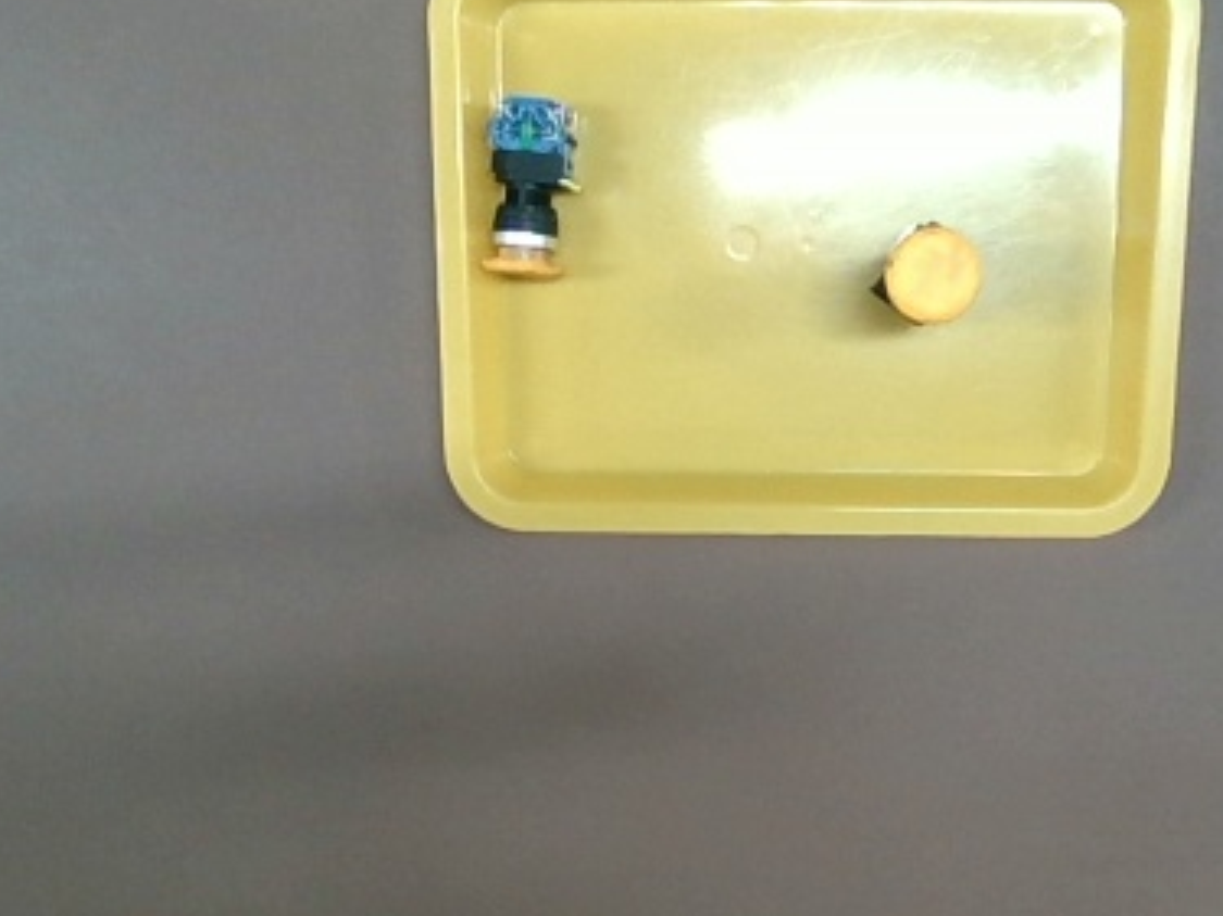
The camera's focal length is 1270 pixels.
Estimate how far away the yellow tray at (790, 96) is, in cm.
56.3
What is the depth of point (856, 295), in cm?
59.1
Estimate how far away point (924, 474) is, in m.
0.606
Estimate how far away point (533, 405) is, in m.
0.609
